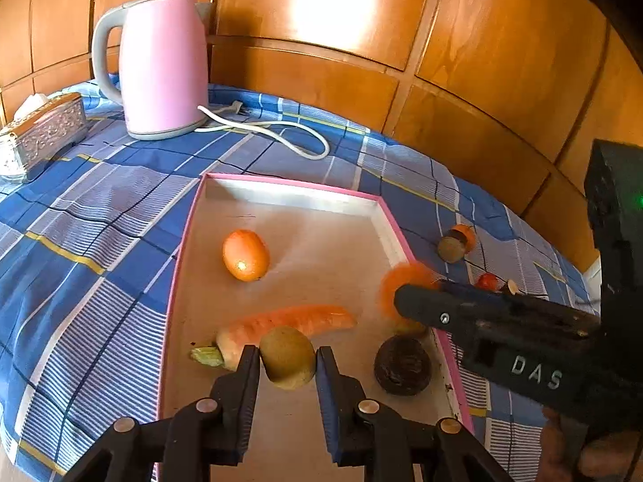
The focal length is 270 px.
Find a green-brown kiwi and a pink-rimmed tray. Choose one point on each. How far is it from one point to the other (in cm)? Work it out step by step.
Green-brown kiwi: pixel (288, 363), depth ≈ 10.9 cm
Pink-rimmed tray: pixel (288, 185), depth ≈ 26.1 cm
Gap across the image ≈ 12.9 cm
Depth gap = 26.1 - 10.9 = 15.2 cm
Total distance = √(gap across the image² + depth gap²) = √(12.9² + 15.2²) = 19.9 cm
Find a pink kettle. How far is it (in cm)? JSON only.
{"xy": [159, 64], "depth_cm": 26.2}
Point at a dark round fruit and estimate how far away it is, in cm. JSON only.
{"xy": [402, 365], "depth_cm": 16.4}
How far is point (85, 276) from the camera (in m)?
0.18
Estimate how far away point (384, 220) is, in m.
0.27
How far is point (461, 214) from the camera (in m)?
0.36
